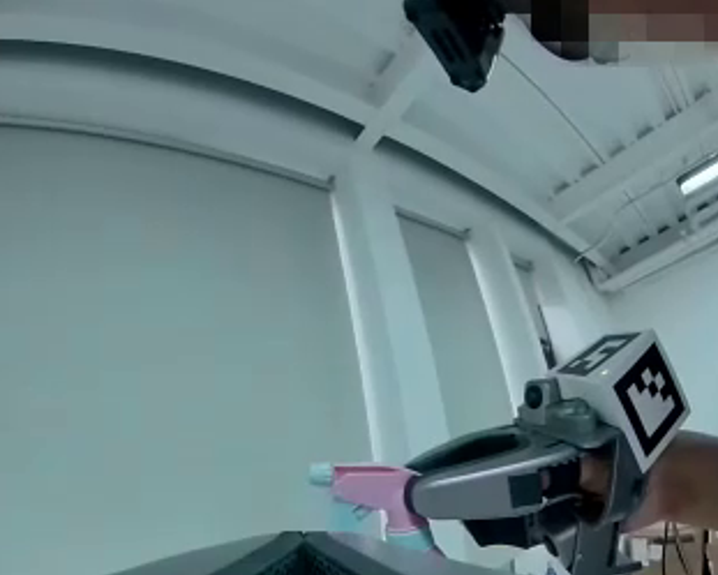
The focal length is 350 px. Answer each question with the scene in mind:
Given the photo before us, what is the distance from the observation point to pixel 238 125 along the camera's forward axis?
1.300m

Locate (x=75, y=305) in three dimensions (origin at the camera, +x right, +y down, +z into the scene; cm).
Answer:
(-76.2, 1.6, 76.3)

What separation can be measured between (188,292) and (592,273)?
3.491 meters

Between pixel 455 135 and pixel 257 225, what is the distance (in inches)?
47.69

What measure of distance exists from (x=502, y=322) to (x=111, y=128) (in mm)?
2012

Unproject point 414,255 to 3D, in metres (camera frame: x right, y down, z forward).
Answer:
(0.270, -0.160, 1.753)

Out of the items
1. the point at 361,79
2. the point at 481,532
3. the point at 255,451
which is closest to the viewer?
the point at 481,532

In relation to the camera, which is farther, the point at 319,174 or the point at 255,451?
the point at 319,174

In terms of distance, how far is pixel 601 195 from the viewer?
2.193 m

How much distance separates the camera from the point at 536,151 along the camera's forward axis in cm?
205.4

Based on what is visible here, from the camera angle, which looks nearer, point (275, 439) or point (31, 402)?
point (31, 402)

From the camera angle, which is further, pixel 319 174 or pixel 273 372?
pixel 319 174

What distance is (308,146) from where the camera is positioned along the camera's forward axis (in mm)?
1474

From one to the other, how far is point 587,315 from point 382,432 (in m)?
2.288

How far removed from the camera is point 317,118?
5.024ft

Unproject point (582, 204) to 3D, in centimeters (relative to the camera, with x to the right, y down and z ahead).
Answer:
(151.3, -60.3, 228.7)

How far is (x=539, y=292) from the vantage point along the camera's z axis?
2.566 metres

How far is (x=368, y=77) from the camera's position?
1.533 metres

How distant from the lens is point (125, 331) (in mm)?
819

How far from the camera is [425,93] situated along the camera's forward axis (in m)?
1.630

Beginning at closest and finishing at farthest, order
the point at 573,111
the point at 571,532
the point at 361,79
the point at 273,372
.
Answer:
the point at 571,532, the point at 273,372, the point at 361,79, the point at 573,111

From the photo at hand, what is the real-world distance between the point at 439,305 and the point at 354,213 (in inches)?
23.68

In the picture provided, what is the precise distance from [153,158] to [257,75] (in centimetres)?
49.4
